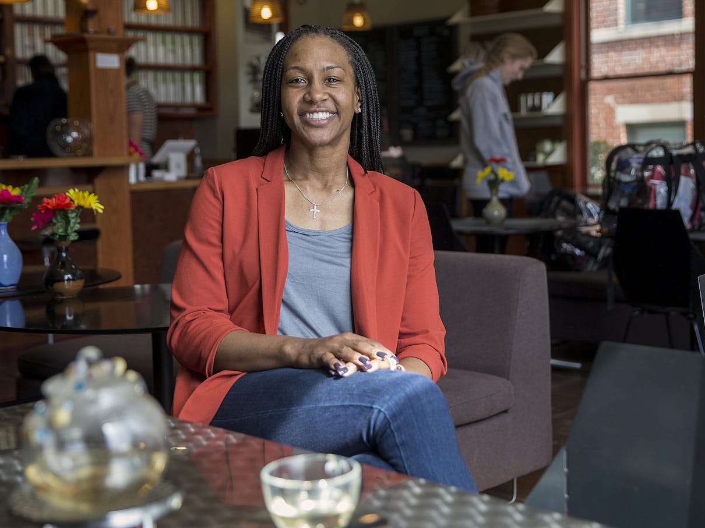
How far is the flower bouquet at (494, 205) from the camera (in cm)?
472.7
